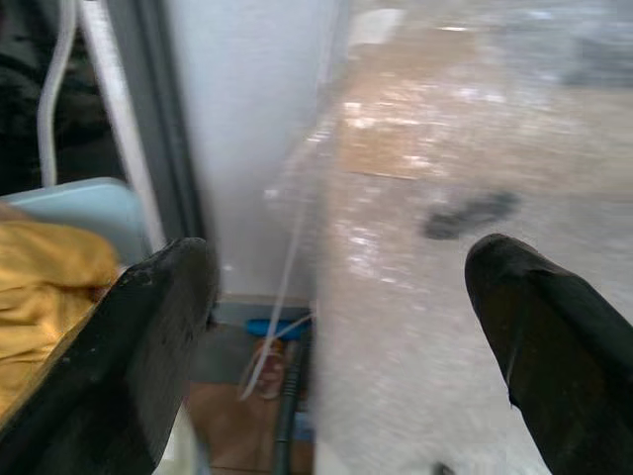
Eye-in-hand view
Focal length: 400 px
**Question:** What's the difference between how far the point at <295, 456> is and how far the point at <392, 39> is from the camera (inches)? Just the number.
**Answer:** 23.7

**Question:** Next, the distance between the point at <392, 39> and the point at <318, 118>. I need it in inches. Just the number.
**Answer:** 2.3

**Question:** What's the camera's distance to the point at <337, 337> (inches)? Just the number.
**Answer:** 11.9

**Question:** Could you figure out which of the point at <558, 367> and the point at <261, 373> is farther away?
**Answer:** point at <261, 373>

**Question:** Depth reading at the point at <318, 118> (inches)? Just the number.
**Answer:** 9.3

